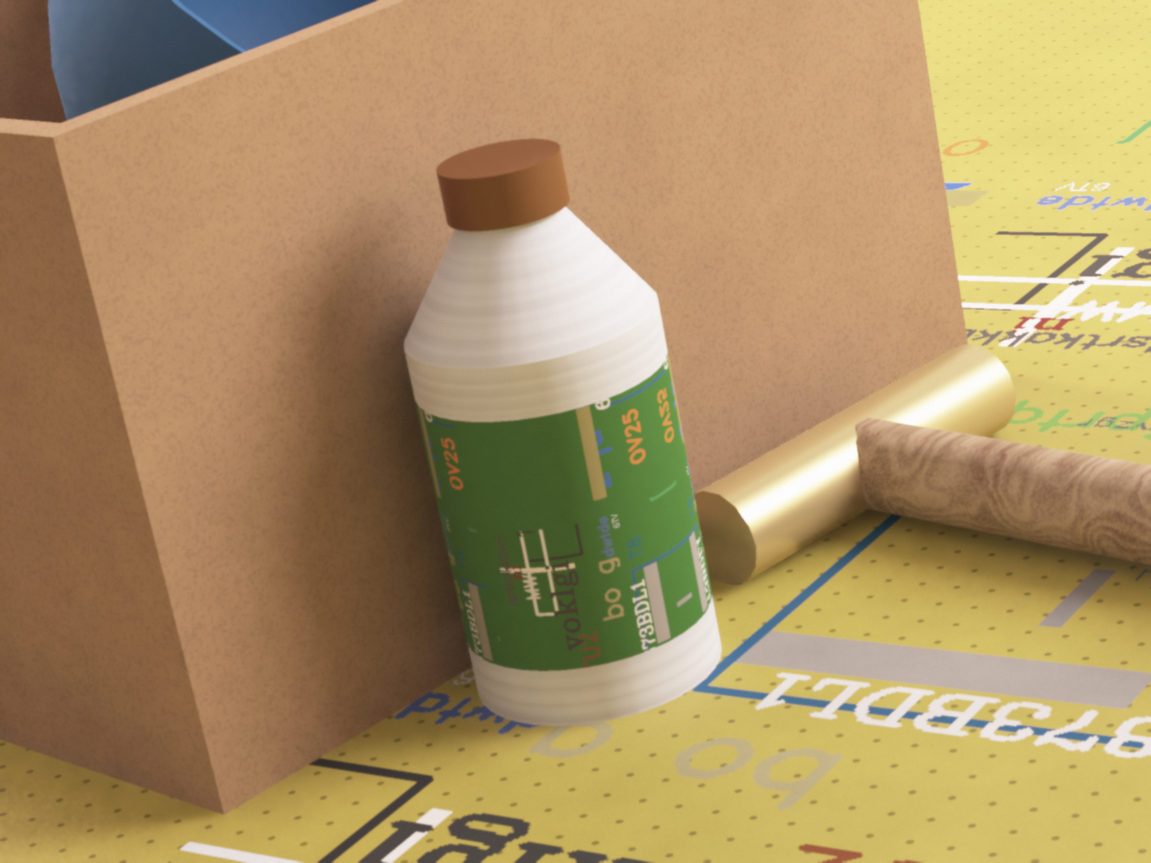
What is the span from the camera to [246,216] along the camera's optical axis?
695mm

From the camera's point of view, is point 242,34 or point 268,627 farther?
point 242,34

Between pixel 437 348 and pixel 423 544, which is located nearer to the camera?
pixel 437 348

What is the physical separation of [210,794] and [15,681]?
0.076 metres

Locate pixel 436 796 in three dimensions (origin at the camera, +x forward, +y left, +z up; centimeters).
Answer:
(70.1, 3.3, -8.6)

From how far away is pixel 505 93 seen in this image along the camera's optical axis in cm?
74.9

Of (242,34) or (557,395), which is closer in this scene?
(557,395)

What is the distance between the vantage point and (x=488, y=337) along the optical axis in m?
0.693

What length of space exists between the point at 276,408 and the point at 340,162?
6.1 centimetres

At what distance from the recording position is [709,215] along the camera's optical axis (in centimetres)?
80.9

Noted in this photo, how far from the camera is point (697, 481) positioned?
0.819 meters

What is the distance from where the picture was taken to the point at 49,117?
3.682 ft

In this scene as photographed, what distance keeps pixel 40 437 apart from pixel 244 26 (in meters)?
0.258

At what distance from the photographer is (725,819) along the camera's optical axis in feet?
2.179

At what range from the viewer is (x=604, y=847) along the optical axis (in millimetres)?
662

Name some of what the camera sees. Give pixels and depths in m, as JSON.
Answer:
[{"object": "hammer", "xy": [925, 476], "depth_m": 0.780}]

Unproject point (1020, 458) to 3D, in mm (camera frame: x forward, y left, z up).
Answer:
(763, -114, -7)

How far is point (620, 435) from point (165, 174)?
12.2cm
